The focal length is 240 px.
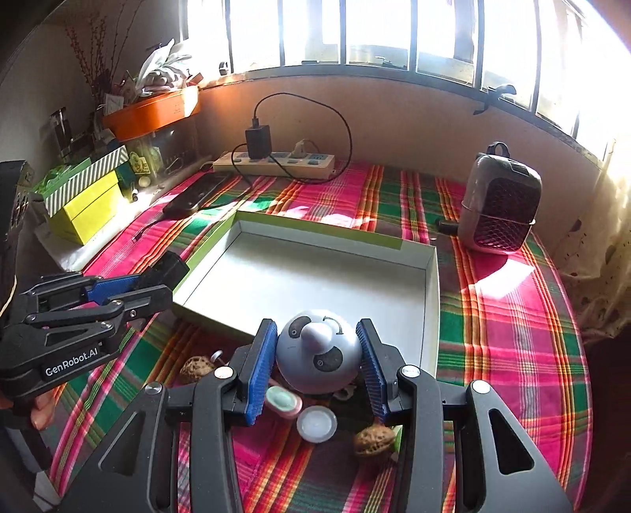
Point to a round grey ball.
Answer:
[319, 353]

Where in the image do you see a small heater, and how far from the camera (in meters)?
[499,203], 0.222 meters

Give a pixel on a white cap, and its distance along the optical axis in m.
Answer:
[317,423], 0.139 m

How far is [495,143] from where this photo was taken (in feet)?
0.755

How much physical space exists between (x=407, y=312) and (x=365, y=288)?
0.049 meters

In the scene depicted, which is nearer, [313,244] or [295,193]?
[313,244]

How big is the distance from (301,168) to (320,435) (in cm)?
41.2

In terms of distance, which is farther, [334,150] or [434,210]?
[334,150]

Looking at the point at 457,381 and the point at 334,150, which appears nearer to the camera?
the point at 457,381

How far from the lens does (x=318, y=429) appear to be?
0.136 m

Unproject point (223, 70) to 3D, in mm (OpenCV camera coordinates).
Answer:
(-230, -495, 438)

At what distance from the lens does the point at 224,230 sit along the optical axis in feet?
0.908

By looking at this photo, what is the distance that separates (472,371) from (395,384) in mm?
162

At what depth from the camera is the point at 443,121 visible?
371 millimetres

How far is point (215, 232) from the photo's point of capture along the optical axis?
0.261 metres

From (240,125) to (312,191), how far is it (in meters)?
0.316

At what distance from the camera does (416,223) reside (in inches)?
12.86

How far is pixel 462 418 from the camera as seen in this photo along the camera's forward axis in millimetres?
60

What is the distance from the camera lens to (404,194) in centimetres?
39.1

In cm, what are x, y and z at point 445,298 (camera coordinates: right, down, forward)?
(14.0, 3.5, 23.0)
